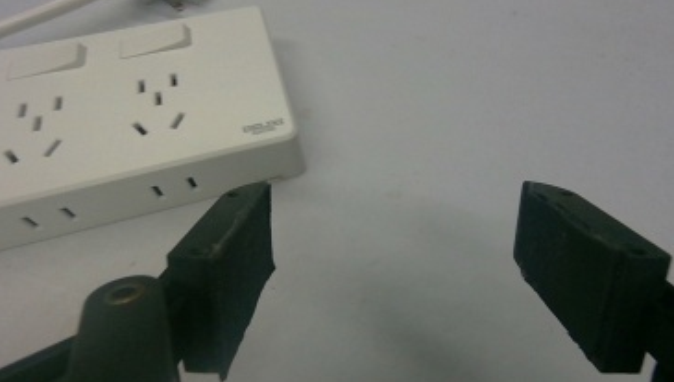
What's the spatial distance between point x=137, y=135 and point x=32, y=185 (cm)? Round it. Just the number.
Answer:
4
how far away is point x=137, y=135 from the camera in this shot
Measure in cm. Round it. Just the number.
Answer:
15
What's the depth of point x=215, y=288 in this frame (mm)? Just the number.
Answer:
69
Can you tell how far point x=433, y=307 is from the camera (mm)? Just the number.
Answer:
137
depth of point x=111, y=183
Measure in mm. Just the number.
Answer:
143
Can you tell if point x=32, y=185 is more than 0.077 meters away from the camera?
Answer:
Yes.
